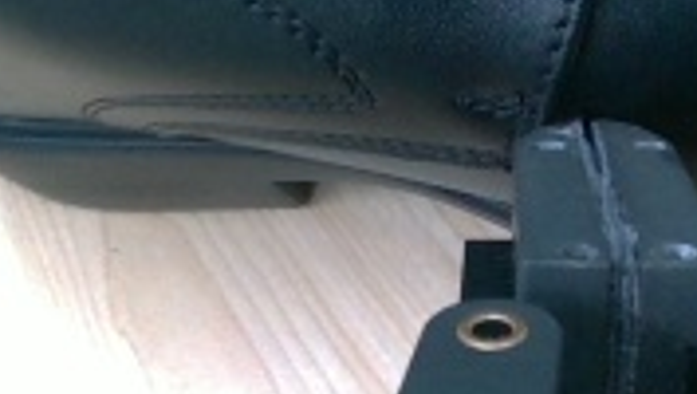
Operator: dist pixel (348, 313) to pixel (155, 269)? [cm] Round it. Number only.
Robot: 5
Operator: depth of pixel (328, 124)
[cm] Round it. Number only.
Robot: 14
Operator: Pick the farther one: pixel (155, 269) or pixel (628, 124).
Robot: pixel (155, 269)
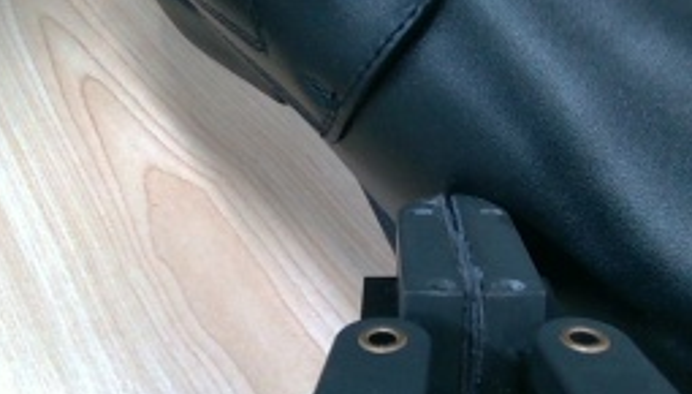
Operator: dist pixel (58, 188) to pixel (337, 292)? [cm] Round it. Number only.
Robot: 11
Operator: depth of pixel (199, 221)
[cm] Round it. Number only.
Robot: 18
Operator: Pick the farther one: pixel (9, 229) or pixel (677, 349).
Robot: pixel (9, 229)
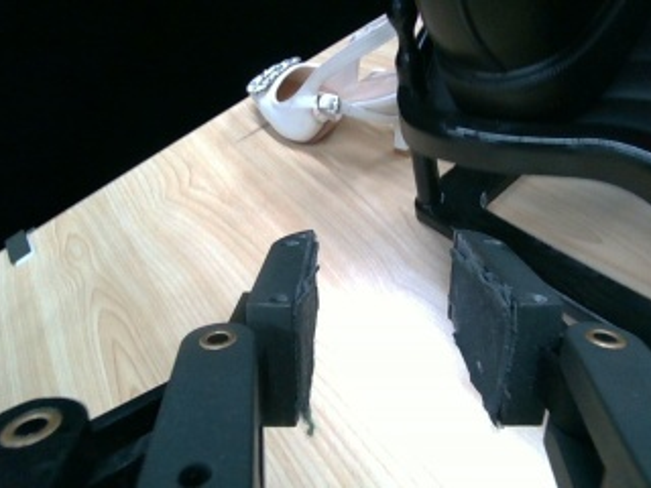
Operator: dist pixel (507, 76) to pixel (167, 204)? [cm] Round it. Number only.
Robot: 34
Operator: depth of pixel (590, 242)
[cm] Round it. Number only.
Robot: 27
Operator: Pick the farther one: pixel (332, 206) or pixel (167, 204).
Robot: pixel (167, 204)
